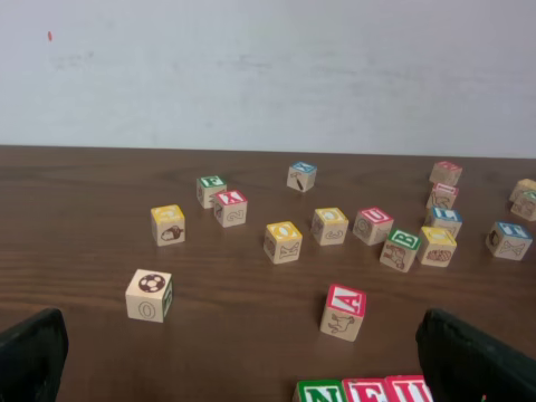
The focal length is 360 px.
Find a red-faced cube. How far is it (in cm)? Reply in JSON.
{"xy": [230, 200], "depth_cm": 42.1}
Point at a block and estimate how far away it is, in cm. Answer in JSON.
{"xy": [149, 294], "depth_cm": 28.6}
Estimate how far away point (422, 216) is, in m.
0.480
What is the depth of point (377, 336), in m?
0.305
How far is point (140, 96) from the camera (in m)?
0.574
